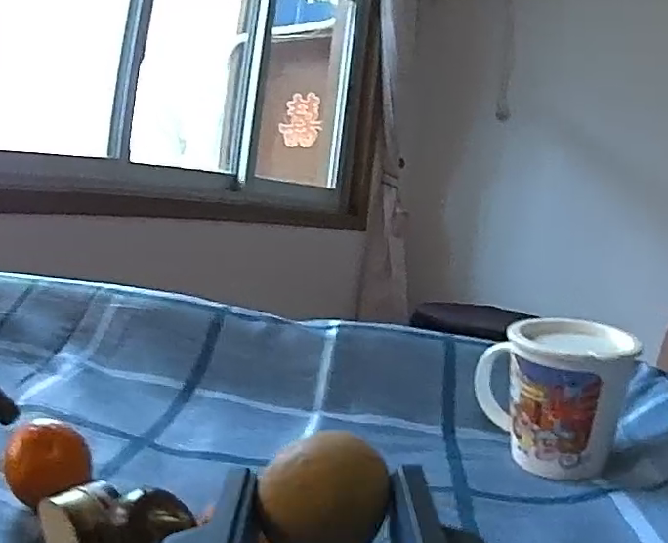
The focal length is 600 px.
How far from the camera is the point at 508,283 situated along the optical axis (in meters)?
2.608

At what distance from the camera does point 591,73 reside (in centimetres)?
234.4

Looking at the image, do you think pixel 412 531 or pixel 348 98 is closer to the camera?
pixel 412 531

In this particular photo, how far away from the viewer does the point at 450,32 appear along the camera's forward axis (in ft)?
8.942

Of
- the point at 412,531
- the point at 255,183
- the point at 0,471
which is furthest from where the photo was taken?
the point at 255,183

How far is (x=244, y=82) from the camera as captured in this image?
6.717ft

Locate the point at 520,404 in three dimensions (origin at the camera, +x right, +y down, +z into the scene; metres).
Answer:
(0.130, 0.091, 0.395)

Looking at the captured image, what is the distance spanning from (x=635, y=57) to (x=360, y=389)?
2387 millimetres

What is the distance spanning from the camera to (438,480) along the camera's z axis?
360 mm

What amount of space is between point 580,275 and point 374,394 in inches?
86.23

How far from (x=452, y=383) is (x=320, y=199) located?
79.71 inches

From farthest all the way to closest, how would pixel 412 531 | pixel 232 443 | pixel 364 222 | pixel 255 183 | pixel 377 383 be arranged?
pixel 364 222
pixel 255 183
pixel 377 383
pixel 232 443
pixel 412 531

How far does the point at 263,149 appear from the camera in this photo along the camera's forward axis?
2253 mm

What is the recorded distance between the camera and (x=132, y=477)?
1.012 ft

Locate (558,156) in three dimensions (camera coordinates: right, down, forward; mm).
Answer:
(974, -514, 2457)

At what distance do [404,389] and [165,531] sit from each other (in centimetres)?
29.3

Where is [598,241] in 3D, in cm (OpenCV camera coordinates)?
(111.7, -14.4, 236.4)

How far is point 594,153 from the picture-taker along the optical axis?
236.1 cm

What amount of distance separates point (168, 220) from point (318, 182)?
0.920 metres

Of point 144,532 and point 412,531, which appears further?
point 144,532

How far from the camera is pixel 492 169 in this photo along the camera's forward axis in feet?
8.662

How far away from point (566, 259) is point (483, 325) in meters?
0.612

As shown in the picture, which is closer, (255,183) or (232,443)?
(232,443)
